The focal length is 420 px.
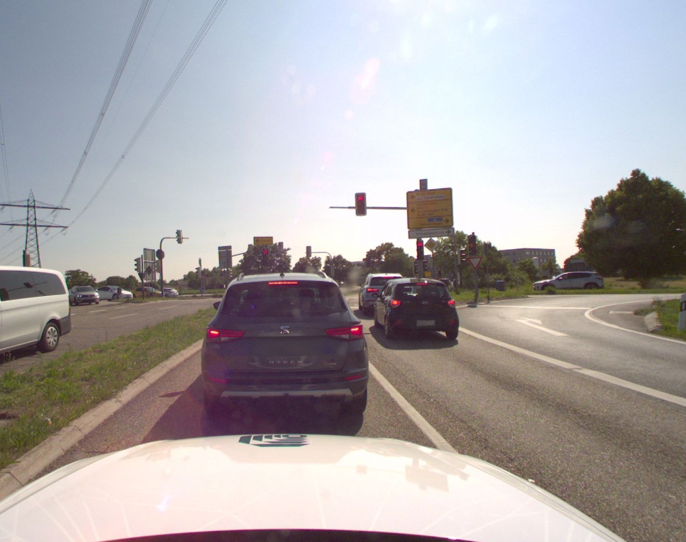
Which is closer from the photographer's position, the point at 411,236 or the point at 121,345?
the point at 121,345

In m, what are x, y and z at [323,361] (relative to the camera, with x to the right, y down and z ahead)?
(-0.23, 0.88, 4.10)

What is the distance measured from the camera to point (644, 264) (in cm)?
4296

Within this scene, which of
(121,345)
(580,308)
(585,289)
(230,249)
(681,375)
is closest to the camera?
(681,375)

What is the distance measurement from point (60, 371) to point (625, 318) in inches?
619

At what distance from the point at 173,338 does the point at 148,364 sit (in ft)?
8.35

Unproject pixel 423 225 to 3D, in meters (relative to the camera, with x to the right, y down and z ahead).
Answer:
(4.30, -2.57, 25.63)

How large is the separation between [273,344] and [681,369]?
693 cm

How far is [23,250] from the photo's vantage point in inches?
796

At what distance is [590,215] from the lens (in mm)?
45533

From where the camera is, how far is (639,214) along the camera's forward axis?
134 feet

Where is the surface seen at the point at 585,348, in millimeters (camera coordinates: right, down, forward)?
(4733, 1560, 9494)

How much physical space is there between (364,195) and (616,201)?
2915 cm

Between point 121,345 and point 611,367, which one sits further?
point 121,345

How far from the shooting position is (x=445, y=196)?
83.3 ft

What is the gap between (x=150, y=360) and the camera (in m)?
6.63

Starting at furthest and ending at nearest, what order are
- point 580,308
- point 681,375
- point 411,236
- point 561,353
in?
point 411,236 > point 580,308 > point 561,353 > point 681,375

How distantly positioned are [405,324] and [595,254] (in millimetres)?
40661

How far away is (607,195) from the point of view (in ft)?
148

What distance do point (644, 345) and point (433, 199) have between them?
16491 mm

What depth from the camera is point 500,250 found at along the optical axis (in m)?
84.8

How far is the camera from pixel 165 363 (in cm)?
671
